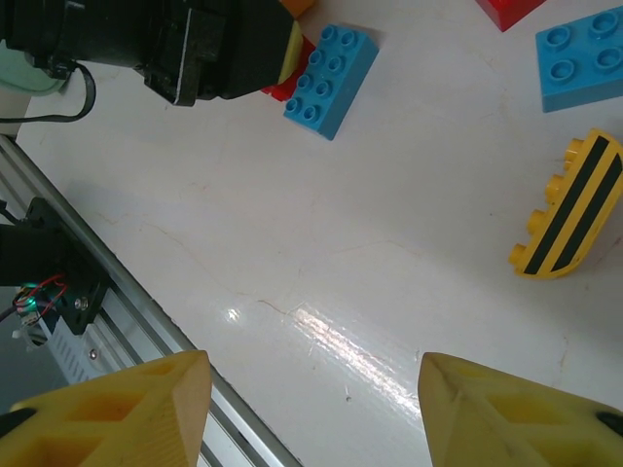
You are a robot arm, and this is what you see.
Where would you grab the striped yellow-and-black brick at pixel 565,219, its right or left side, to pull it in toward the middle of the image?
left
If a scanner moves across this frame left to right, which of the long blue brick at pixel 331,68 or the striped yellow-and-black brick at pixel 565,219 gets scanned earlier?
the long blue brick
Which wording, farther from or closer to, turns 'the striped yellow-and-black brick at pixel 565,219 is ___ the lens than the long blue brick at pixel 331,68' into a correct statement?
closer to
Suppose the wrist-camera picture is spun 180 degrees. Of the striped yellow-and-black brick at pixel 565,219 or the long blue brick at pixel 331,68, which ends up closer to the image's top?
the striped yellow-and-black brick
